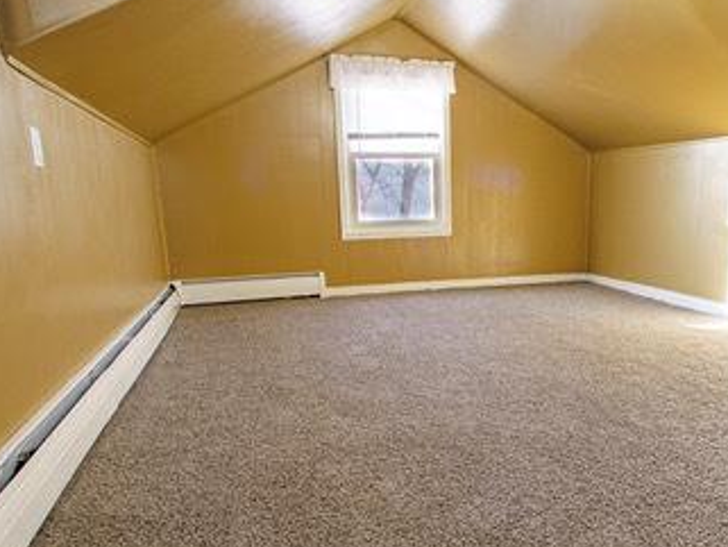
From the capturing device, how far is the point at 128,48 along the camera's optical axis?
8.49 feet

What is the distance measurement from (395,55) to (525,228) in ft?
6.25

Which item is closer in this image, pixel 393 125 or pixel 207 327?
pixel 207 327

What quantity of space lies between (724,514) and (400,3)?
4163 millimetres

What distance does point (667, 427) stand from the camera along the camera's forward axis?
73.2 inches

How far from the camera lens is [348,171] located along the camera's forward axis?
510 centimetres

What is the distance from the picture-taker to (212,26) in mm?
2858

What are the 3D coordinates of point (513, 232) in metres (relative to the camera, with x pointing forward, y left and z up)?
(5.42, -1.47, 0.38)

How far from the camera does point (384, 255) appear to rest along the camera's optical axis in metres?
5.20

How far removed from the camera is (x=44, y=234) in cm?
213

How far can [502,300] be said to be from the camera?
466 cm

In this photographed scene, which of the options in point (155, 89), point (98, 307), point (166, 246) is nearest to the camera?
point (98, 307)

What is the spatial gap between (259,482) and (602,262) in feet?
14.9

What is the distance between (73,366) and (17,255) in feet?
1.84

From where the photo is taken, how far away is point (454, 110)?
5.22 m

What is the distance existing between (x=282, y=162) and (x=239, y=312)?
1307mm

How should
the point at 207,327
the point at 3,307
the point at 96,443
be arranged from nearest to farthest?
the point at 3,307 → the point at 96,443 → the point at 207,327

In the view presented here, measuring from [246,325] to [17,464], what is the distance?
2.46 m

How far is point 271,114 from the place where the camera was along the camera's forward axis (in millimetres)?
4942

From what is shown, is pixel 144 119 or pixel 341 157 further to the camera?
pixel 341 157

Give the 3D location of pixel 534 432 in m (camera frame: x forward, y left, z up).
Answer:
(1.91, -0.61, -0.57)

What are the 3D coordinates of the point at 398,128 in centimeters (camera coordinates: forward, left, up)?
(514, -34, 123)

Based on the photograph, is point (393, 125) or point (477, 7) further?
point (393, 125)
